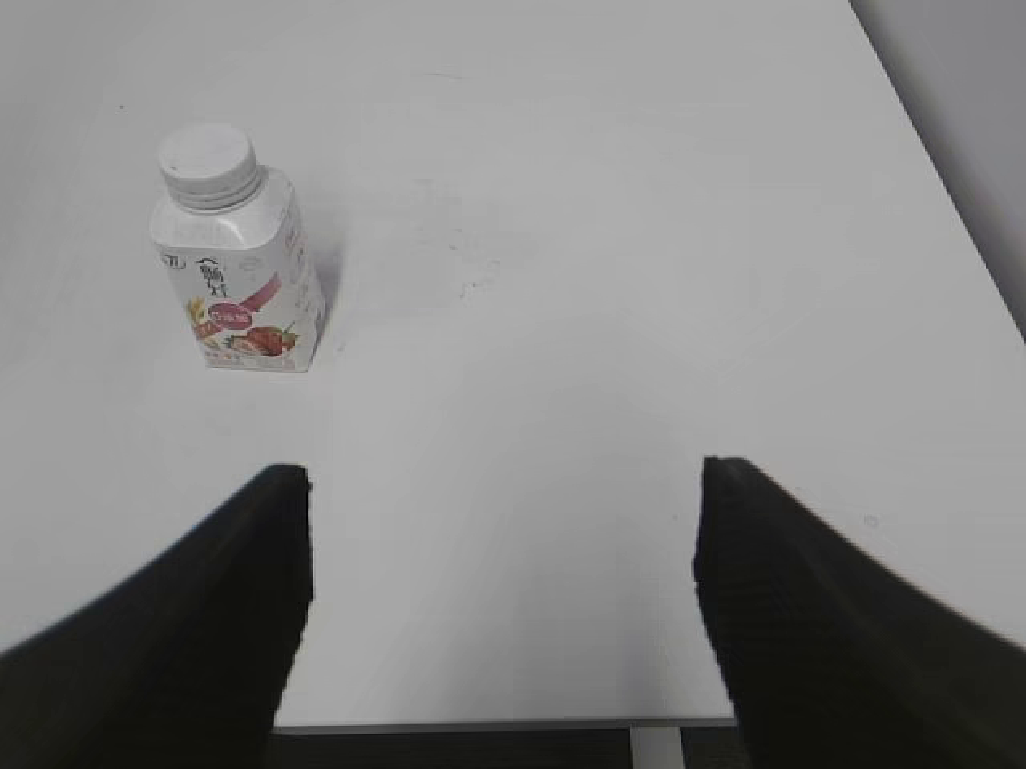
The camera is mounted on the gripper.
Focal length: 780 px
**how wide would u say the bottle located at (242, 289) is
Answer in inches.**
2.5 in

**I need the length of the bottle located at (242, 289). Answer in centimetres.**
12.6 cm

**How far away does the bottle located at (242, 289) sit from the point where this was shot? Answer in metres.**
0.363 m

